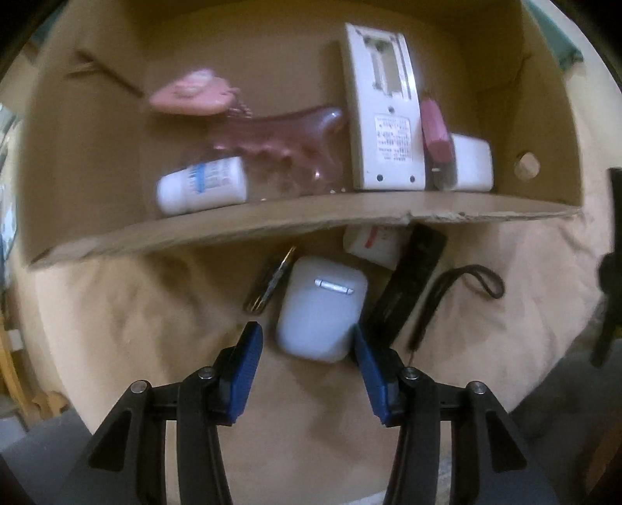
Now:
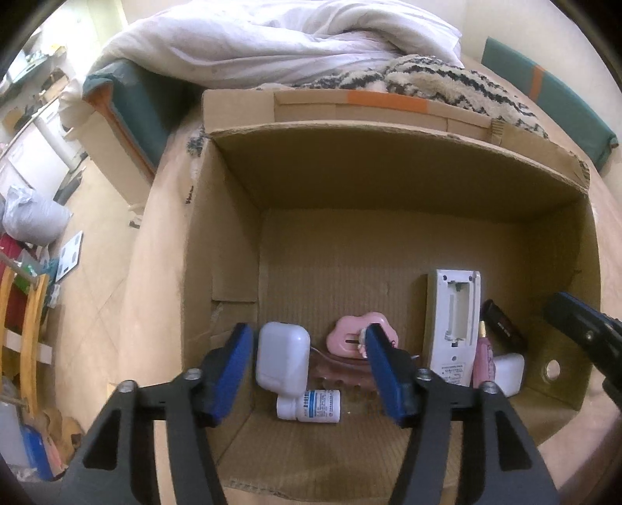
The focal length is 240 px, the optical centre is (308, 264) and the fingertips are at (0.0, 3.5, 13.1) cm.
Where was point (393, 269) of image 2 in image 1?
[295, 36]
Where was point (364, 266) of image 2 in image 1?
[260, 36]
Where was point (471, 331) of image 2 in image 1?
[407, 86]
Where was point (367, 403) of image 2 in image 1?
[282, 182]
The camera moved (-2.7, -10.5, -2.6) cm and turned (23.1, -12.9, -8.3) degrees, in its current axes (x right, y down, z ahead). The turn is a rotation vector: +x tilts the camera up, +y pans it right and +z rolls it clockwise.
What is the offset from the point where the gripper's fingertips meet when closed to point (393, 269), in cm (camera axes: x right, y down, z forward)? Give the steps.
Match in image 1: (295, 36)
Lens distortion: too large to triangulate
Estimated depth ≈ 18.4 cm
Right of the camera ≈ 6.8 cm
Down from the camera ≈ 0.4 cm
From the fingertips = (right, down, depth) - fingertips = (6.8, 0.4, 18.4) - (0.0, 3.5, 13.1) = (6.8, -3.1, 5.3) cm
Between the fingers? no
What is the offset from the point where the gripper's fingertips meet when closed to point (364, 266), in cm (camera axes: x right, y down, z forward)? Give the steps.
Match in image 1: (260, 36)
Lens distortion: too large to triangulate
Estimated depth ≈ 18.7 cm
Right of the camera = (x - centre x) × depth / focal length = (364 - 308) × 18.7 / 240 = 4.4 cm
Down from the camera = (y - centre y) × depth / focal length = (266 - 264) × 18.7 / 240 = 0.2 cm
From the fingertips = (right, down, depth) - fingertips = (4.4, 0.2, 18.7) - (0.0, 3.5, 13.1) = (4.4, -3.3, 5.6) cm
Between the fingers? no
